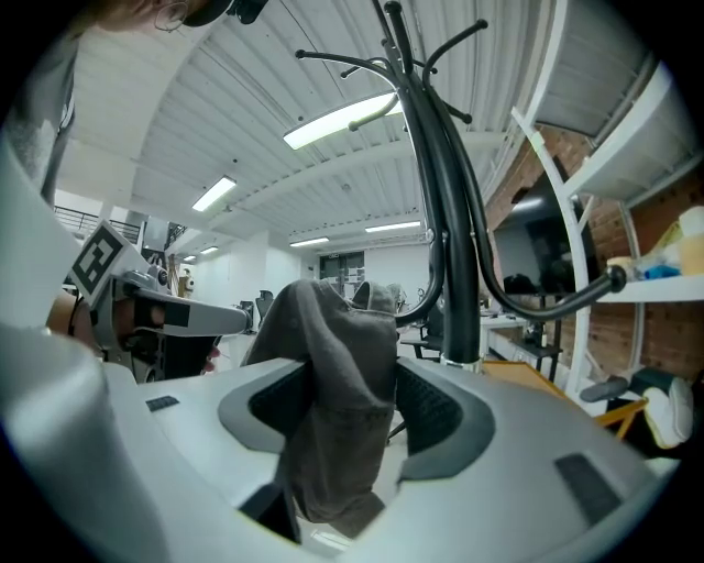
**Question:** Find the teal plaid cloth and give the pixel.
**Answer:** Teal plaid cloth not found

**Question:** Could you estimate how far the grey cloth is from the camera? Round it.
**Answer:** 10 cm

